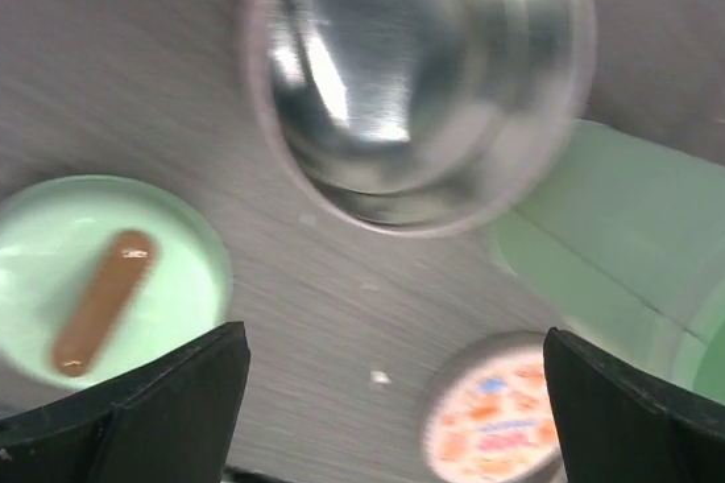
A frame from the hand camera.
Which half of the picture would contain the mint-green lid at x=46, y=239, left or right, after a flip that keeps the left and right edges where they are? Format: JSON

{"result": "left"}

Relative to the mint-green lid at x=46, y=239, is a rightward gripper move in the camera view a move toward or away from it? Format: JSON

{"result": "away from"}

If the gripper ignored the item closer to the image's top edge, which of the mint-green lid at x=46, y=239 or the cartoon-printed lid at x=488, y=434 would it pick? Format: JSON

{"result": "the cartoon-printed lid"}

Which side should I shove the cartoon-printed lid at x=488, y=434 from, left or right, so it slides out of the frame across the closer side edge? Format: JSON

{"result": "left"}

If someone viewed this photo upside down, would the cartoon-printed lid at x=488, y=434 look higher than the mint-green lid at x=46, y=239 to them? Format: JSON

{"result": "yes"}

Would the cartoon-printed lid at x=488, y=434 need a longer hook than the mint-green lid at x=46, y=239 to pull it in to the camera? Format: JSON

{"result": "yes"}

